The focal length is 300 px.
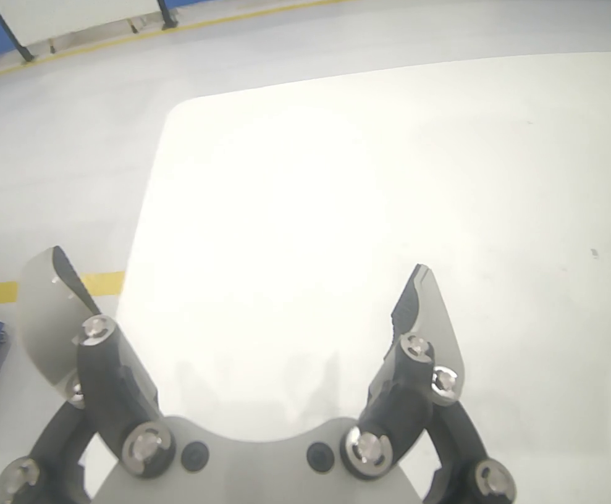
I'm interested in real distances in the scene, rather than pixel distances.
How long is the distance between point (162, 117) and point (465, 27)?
7.115ft

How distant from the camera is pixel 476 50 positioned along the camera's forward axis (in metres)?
1.93

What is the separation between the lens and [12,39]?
246.4cm

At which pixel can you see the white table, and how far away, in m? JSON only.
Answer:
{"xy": [347, 173], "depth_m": 0.383}

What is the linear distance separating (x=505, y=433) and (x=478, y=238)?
0.583 feet

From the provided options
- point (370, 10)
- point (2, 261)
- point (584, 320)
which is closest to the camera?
point (584, 320)

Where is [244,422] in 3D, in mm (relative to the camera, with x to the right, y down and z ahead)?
(-48, 137, 230)

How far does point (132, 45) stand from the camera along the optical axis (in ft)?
8.05

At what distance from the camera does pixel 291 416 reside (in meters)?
0.23

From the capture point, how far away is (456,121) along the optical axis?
0.43 metres

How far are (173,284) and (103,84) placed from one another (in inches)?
103.82

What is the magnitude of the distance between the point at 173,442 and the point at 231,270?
0.26m

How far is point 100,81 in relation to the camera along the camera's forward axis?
6.886ft

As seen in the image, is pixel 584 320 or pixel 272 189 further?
pixel 272 189

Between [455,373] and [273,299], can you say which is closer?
[455,373]

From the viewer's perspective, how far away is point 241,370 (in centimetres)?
25.2

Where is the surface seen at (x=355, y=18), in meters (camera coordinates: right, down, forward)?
(0.400, -1.844, 2.340)

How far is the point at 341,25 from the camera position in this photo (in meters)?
2.28
